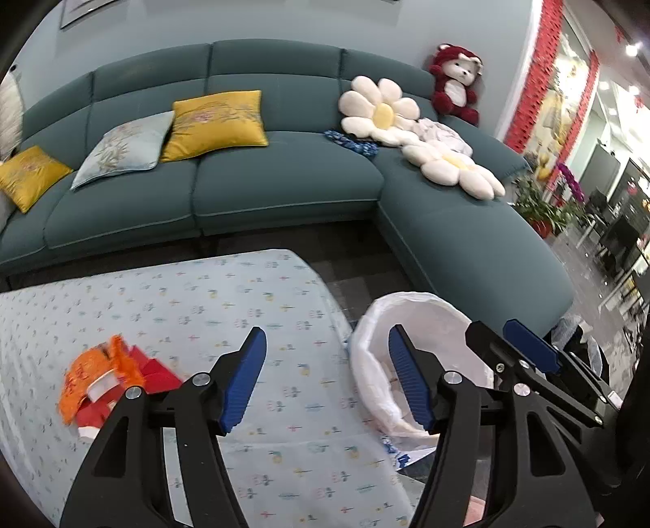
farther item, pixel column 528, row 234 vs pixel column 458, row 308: pixel column 528, row 234
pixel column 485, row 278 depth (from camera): 0.588 metres
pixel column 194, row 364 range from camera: 0.305 metres
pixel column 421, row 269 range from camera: 0.730 metres
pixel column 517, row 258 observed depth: 0.660 metres
